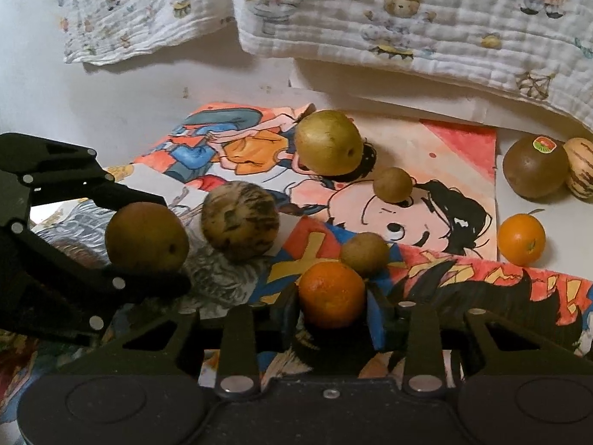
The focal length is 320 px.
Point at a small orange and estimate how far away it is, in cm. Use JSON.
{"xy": [331, 289], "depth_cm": 13.3}
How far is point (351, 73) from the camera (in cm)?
28.2
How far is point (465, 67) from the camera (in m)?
0.23
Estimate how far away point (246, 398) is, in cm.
5.2
